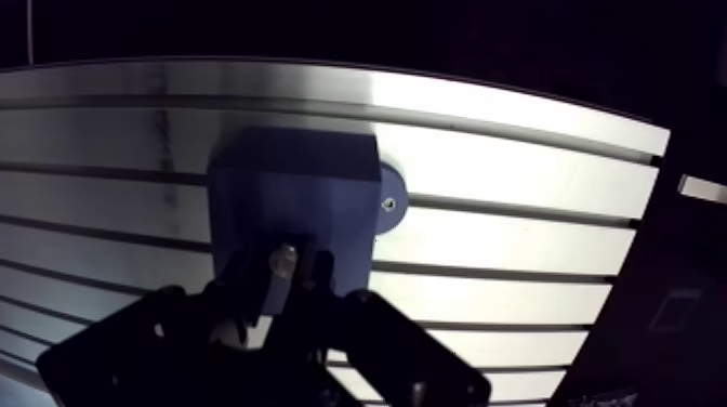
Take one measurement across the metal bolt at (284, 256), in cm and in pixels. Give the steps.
True size ~ 1.5 cm
Edge pixels: (278, 276), (288, 244)
Size in pixels = sqrt((288 - 278)**2 + (276 - 244)**2) = 34 px
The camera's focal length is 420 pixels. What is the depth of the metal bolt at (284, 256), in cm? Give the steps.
Depth = focal length * true size / size in pixels = 420 * 1.5 / 34 = 18.5 cm
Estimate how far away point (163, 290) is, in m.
0.13
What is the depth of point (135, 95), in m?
0.23
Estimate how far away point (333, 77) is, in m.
0.22
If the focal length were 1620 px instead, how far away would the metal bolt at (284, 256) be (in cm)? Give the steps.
Depth = focal length * true size / size in pixels = 1620 * 1.5 / 34 = 71.5 cm
